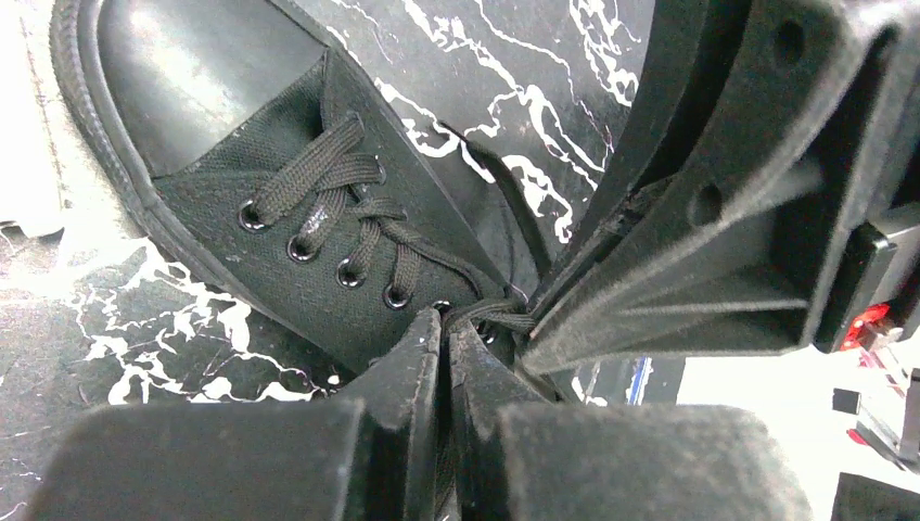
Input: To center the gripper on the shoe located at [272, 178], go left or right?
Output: left
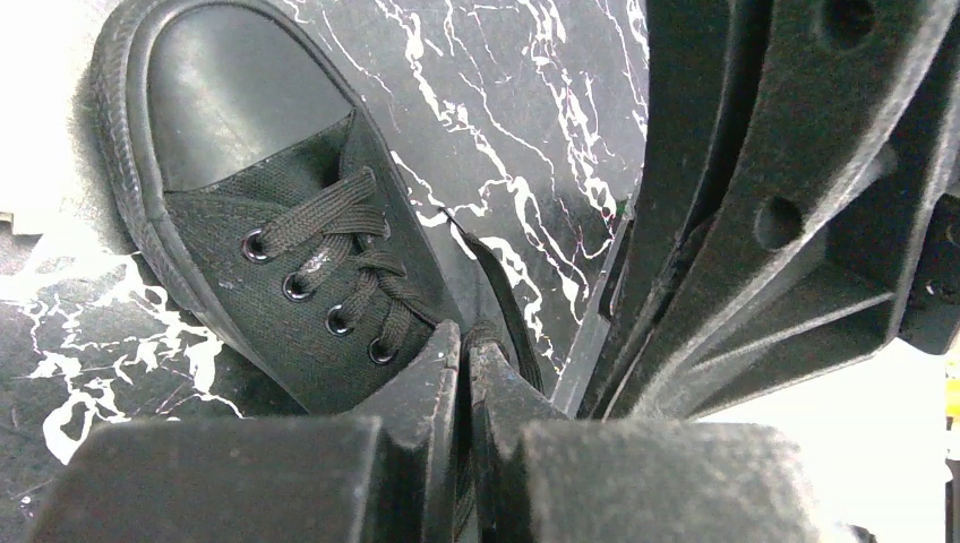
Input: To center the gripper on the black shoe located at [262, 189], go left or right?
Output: left
